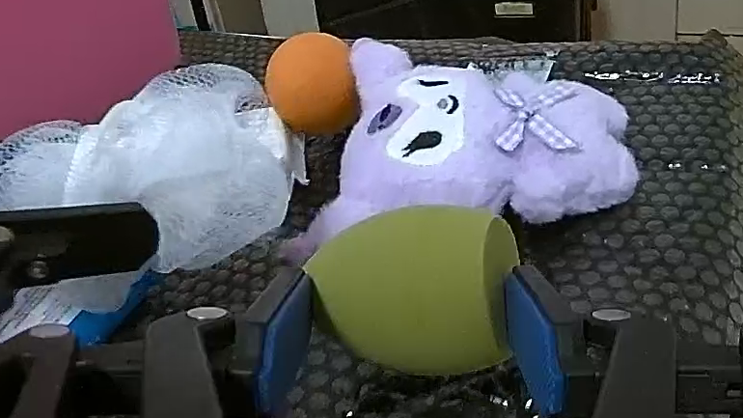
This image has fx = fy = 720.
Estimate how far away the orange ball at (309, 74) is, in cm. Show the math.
Physical size ≈ 4.2 cm
Edge pixels: (305, 33), (315, 136)
Apparent size = √((315 - 305)² + (136 - 33)²) = 103 px
Depth = focal length × physical size / apparent size = 720 × 4.2 / 103 = 29.4 cm
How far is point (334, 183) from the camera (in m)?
0.278
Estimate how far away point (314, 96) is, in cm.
28.1
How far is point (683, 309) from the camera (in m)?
0.194
